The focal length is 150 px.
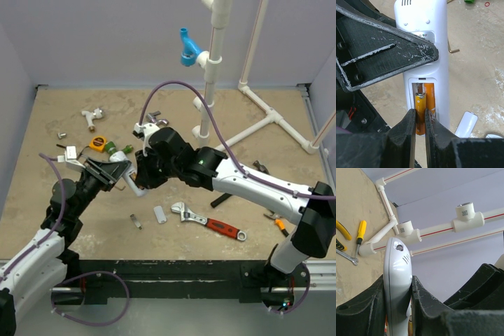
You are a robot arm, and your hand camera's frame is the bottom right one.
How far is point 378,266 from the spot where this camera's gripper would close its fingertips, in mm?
390

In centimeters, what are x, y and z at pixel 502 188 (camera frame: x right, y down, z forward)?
(44.0, -34.1, 84.0)

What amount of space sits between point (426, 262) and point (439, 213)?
0.986ft

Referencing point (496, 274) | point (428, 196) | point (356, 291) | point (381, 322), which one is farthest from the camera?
point (428, 196)

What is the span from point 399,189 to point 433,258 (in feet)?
1.393

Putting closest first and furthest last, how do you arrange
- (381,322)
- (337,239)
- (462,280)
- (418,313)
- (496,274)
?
(418,313)
(381,322)
(496,274)
(337,239)
(462,280)

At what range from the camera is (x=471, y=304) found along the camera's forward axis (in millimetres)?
177

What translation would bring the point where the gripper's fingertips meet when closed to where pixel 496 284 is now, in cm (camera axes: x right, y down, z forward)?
(10.9, 1.2, 3.5)

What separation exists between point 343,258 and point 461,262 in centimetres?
62.8

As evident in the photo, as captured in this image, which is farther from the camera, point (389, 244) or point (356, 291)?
point (356, 291)

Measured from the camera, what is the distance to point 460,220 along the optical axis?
0.342 m

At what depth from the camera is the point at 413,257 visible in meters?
0.900

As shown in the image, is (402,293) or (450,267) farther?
(450,267)

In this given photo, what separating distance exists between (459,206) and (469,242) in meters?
0.530

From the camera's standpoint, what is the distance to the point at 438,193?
3.061ft

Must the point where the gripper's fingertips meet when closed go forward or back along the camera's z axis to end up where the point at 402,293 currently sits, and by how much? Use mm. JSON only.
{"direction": "back", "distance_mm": 42}

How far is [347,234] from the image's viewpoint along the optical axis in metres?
0.370

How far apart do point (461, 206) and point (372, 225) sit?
1.131 feet

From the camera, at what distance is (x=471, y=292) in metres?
0.179

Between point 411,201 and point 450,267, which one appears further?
point 411,201

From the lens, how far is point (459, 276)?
81.9 cm

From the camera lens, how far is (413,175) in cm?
73.5

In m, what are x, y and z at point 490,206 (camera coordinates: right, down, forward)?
(0.378, -0.248, 0.840)

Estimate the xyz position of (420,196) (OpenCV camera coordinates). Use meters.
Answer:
(-0.001, -0.339, 0.923)

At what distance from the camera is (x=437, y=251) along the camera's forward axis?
871 millimetres

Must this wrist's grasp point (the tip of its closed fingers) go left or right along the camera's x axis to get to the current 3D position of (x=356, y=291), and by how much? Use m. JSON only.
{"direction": "left", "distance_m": 0.141}

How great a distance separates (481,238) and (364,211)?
1.992ft
